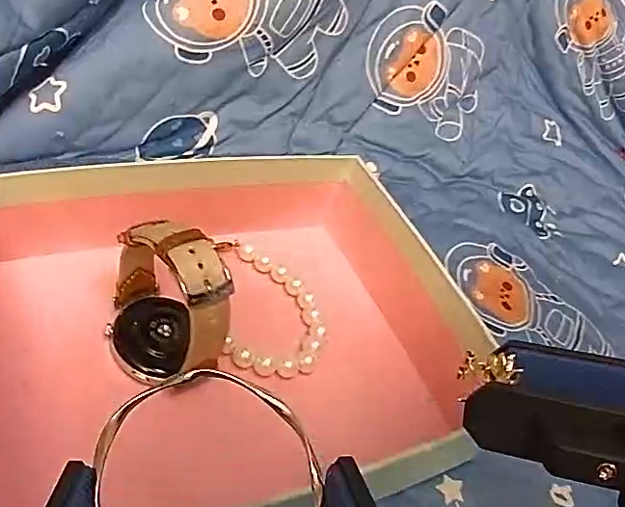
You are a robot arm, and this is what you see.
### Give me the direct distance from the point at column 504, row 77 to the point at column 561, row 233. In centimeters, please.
Approx. 12.7 centimeters

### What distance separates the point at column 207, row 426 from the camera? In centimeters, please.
Approx. 21.6 centimeters

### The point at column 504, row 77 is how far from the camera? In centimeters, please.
Approx. 43.7 centimeters

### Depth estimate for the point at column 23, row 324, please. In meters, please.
Approx. 0.215 meters

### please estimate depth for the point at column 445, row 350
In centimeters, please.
Approx. 26.0 centimeters

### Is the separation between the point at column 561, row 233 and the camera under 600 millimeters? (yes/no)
Yes

